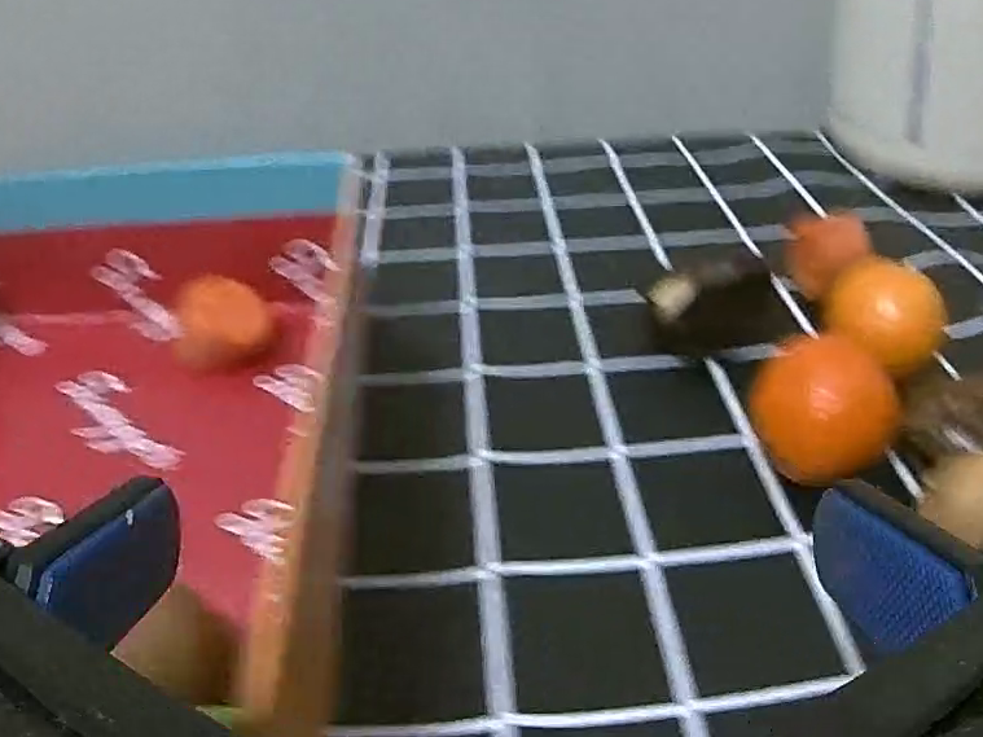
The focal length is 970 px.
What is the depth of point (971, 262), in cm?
35.1
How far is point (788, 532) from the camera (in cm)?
22.8
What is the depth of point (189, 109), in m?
0.526
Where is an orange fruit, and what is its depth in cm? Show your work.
Pixel: (821, 402)
Opposite edges: (765, 448), (881, 367)
Size in the image = sqrt((881 - 765)**2 + (448 - 367)**2) = 141 px
Actual size ~ 3.6 cm
Distance from the camera = focal length * actual size / size in the image = 970 * 3.6 / 141 = 24.8 cm
